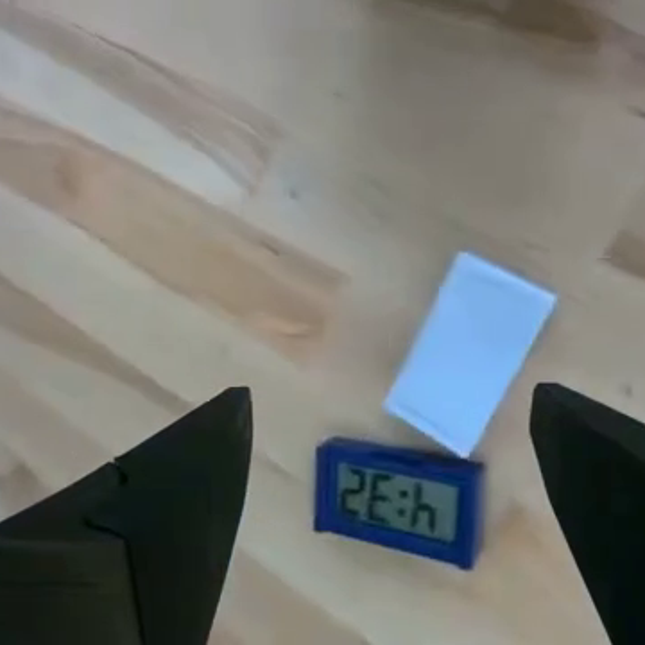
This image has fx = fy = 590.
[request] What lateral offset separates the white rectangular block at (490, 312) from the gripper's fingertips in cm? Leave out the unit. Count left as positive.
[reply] -3.4
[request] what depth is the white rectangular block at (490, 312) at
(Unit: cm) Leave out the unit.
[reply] 19.0
